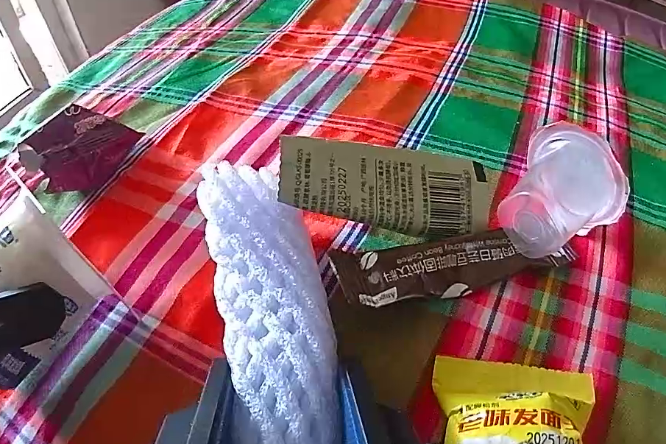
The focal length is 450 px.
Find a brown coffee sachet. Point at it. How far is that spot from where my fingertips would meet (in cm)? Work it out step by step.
Where the fingertips would meet: at (285, 386), depth ≈ 12.9 cm
Brown coffee sachet: at (450, 266), depth ≈ 14.2 cm
Forward = object depth - fingertip depth = 14.2 - 12.9 = 1.3 cm
Right of the fingertips ≈ 5.5 cm
Down from the fingertips ≈ -3.5 cm
Straight-line distance = sqrt(forward^2 + right^2 + down^2) = sqrt(1.3^2 + 5.5^2 + (-3.5)^2) = 6.6 cm
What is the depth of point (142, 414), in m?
0.14
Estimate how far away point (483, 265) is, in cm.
14.5
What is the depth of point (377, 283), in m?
0.14
